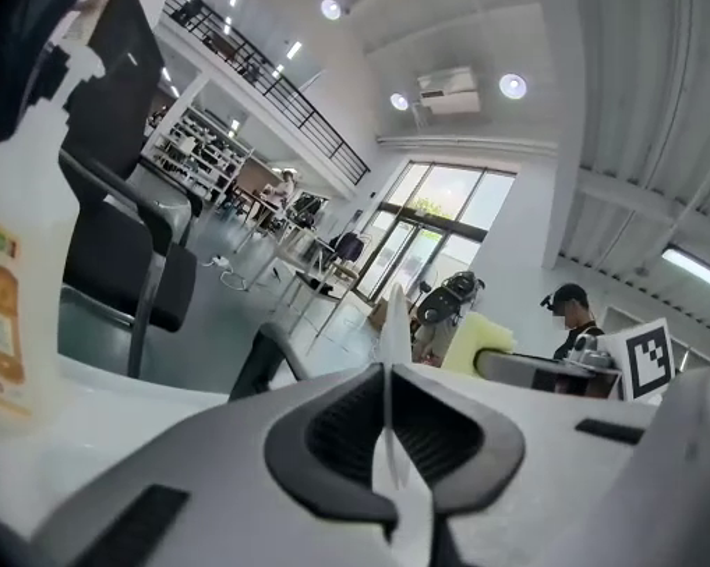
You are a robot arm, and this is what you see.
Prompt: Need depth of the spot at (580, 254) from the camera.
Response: 2.07 m

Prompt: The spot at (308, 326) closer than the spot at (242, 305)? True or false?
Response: False

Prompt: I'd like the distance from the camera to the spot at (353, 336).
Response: 2.69 m

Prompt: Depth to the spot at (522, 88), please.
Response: 2.11 m

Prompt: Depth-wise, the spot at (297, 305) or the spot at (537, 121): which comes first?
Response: The spot at (297, 305)

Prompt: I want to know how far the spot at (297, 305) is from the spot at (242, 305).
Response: 0.81 m

